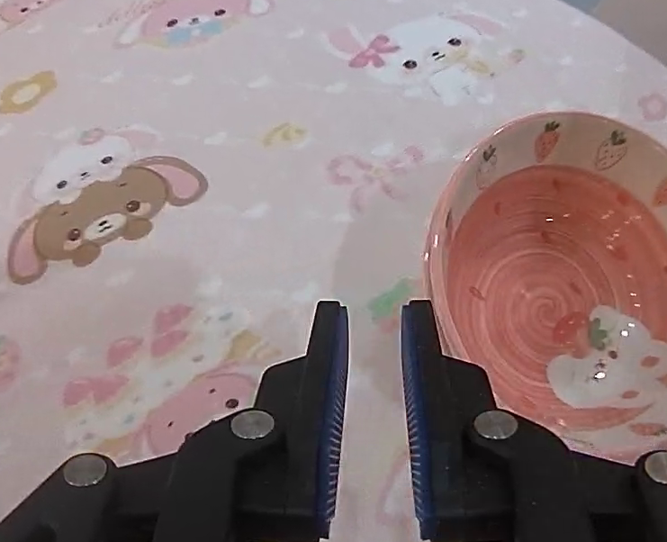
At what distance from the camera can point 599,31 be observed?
30.3 centimetres

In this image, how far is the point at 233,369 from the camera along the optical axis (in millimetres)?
219

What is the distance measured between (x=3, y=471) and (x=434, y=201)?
23.0cm

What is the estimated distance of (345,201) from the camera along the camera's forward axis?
0.248m

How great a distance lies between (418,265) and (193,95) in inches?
5.47

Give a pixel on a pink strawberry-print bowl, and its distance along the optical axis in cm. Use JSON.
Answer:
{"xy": [585, 287], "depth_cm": 21.4}

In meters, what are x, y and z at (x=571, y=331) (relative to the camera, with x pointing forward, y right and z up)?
(0.210, 0.095, -0.027)

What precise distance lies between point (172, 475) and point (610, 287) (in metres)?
0.196

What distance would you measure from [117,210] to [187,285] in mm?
50

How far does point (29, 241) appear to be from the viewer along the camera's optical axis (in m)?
0.229

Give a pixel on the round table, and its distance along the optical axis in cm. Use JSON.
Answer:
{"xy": [198, 71], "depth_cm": 26.8}

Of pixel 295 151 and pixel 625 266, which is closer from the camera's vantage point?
pixel 625 266

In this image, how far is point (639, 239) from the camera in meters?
0.201

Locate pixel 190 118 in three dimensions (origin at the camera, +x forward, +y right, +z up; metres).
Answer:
(0.258, -0.071, 0.073)

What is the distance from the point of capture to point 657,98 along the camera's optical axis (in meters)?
0.288

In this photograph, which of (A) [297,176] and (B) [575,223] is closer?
(B) [575,223]

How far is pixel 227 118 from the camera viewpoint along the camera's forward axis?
259 millimetres

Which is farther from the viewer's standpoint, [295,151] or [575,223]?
[295,151]

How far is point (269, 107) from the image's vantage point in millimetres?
263
